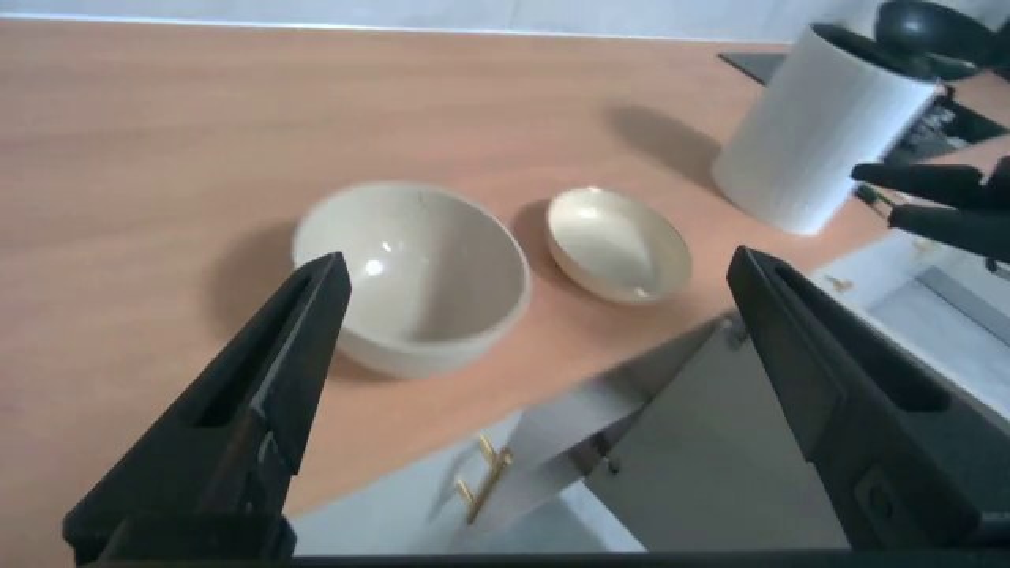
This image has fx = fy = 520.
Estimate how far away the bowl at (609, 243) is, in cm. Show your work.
Physical size: about 13.3 cm
Opposite edges: (548, 213), (685, 282)
Apparent size = sqrt((685 - 548)^2 + (282 - 213)^2) = 153 px
Depth = focal length * physical size / apparent size = 520 * 13.3 / 153 = 45.2 cm
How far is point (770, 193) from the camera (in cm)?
59.1
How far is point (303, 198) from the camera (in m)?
0.40
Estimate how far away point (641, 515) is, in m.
0.95
